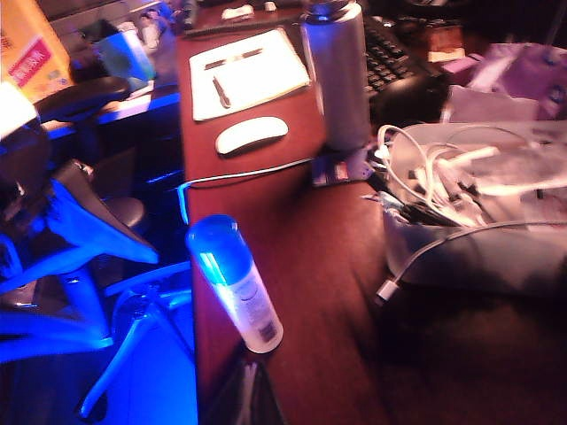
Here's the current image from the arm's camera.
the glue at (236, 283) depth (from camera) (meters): 0.301
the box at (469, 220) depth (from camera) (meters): 0.346
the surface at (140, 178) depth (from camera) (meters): 1.151
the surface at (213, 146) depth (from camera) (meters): 0.657
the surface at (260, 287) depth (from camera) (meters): 0.326
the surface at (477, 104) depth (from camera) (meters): 0.458
